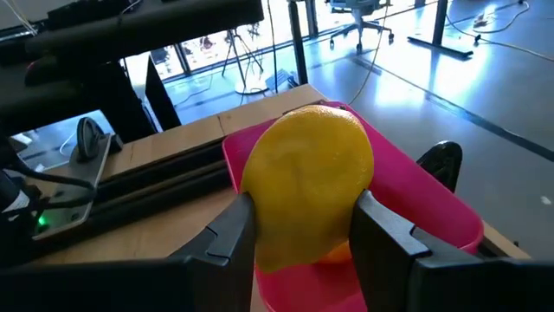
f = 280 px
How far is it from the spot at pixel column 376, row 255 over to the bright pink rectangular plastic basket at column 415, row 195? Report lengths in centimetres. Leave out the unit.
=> 14
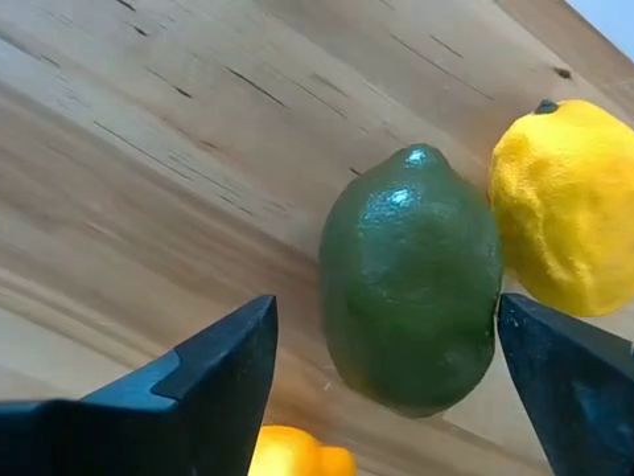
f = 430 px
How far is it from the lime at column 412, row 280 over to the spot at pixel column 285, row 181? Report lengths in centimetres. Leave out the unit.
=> 6
